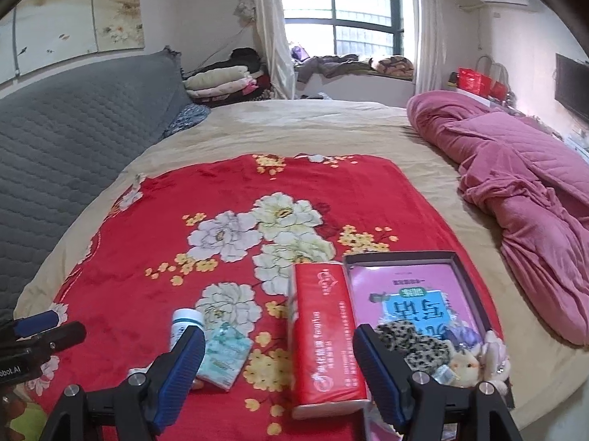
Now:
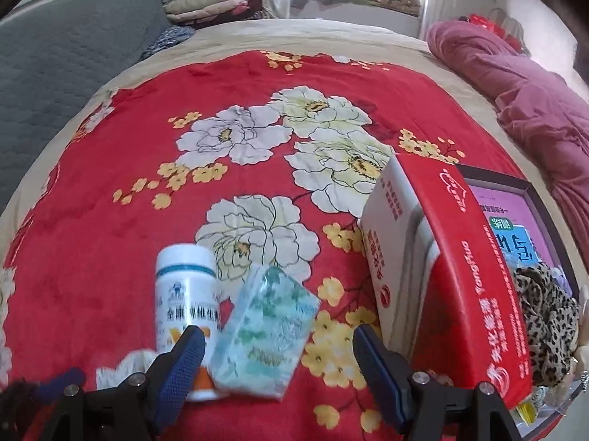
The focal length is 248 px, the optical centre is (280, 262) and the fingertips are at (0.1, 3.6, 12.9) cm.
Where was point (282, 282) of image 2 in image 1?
[229, 329]
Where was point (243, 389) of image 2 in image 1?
[205, 377]
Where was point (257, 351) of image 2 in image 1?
[214, 359]
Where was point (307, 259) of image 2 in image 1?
[253, 321]
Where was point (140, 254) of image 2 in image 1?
[162, 310]
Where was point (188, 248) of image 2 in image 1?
[190, 311]
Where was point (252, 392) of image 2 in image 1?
[210, 380]
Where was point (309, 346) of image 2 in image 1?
[247, 367]
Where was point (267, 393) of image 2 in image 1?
[218, 383]
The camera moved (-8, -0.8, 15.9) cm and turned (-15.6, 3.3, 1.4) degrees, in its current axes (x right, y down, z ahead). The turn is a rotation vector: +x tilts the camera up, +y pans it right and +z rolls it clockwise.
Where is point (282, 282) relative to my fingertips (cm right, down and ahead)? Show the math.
Match in image 1: (229, 329)
Lens distortion: small
Without the rotation = (229, 329) rotated by (15.6, -3.3, -1.4) degrees = (217, 262)
Parallax in x = 217 - 282 = -65 px
Pixels from centre = 217 - 280 = -63 px
Depth = (focal length × move right - pixels from centre × move ahead) / parallax = (248 × (-8) - (-63) × 15.9) / (-65) = (-1984 - (-1001.7)) / (-65) = -982.3 / (-65) = 15.1 cm
Right of the camera = (x - centre x) × depth / focal length = (282 - 280) × 15.1 / 248 = 0.1 cm
Down from the camera = (y - centre y) × depth / focal length = (282 - 262) × 15.1 / 248 = 1.2 cm
Offset = (right, down, depth) - fingertips = (0.1, 1.2, 15.1) - (0.1, 3.6, 12.9) = (0.0, -2.4, 2.2) cm
Would closing now pinch that exact spot? no
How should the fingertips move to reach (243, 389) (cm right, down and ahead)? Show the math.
Match in image 1: (205, 377)
Lens distortion: too large to triangulate
Depth ≈ 12.6 cm
Right of the camera ≈ -2.1 cm
Down from the camera ≈ 7.2 cm
Offset = (right, down, depth) - fingertips = (-2.1, 7.2, 12.6) - (0.1, 3.6, 12.9) = (-2.2, 3.6, -0.3) cm
Would closing now pinch that exact spot? no
